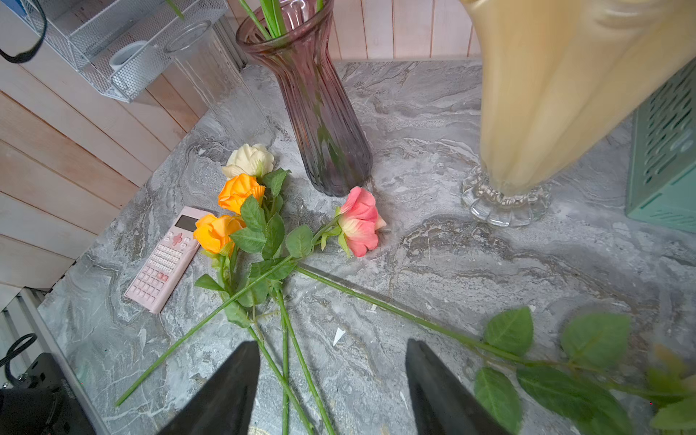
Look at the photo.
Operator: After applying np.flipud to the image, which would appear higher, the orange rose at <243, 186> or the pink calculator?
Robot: the pink calculator
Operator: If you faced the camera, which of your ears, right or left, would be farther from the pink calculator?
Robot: left
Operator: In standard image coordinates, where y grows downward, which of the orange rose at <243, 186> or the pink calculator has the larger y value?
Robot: the pink calculator
